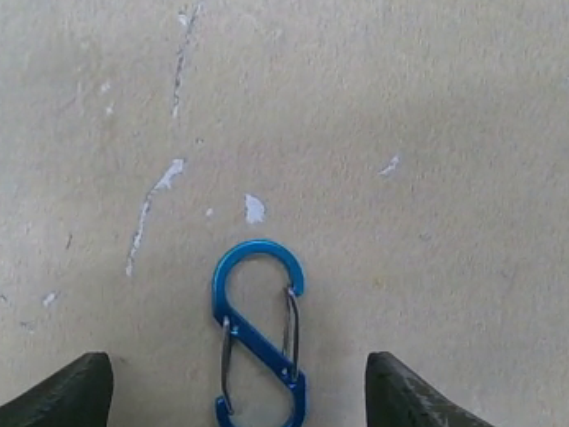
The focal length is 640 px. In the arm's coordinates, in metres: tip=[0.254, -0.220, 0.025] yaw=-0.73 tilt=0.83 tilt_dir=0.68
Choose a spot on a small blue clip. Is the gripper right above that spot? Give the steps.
Small blue clip: at (236, 327)
Spot straight below the gripper: (231, 359)
Error right in the image ~ 0.001 m
Error up in the image ~ 0.008 m
Image right, in the arm's axes = (cos(yaw), sin(yaw)) = (cos(-0.73), sin(-0.73)) = (0.745, -0.667)
Image up, in the arm's axes = (-sin(yaw), cos(yaw)) = (0.667, 0.745)
Move = error right * image right + error up * image up = 0.001 * (0.745, -0.667) + 0.008 * (0.667, 0.745) = (0.006, 0.005) m
Target = tip + move = (0.254, -0.220) + (0.006, 0.005) = (0.260, -0.215) m
Distance to move = sqrt(0.006**2 + 0.005**2) = 0.008 m
Lined up (within 0.02 m)? 0.008 < 0.02, so yes
